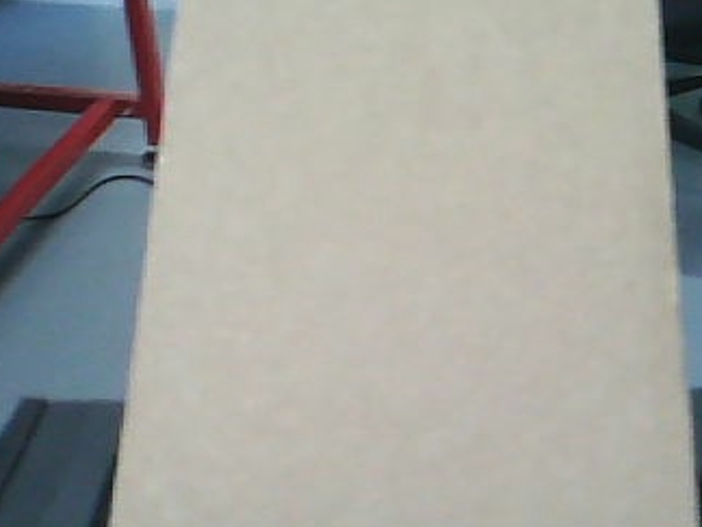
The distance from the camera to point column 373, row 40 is 9.1cm.
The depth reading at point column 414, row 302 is 8.6cm.
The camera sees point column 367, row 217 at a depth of 8.7cm.
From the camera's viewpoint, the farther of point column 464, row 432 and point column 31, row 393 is point column 31, row 393.
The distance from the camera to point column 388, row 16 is 9.1cm.
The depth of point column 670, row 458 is 8.4cm.
